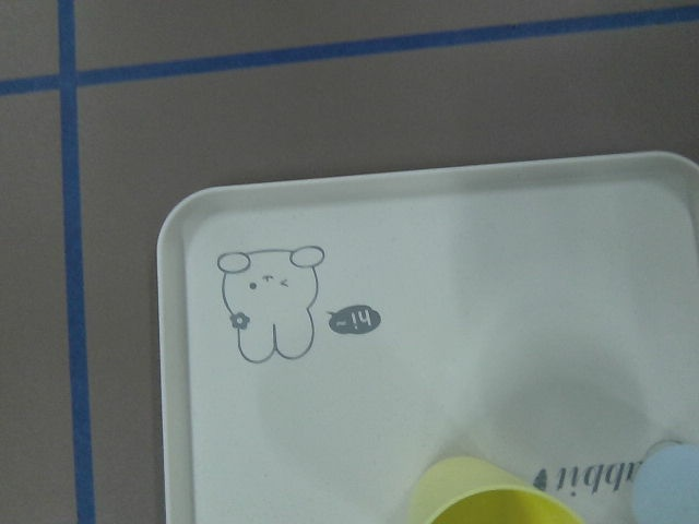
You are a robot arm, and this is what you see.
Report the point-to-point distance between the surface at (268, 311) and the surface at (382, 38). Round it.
17 cm
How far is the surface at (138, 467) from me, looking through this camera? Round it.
27 cm
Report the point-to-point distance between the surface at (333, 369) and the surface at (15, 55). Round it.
27 cm
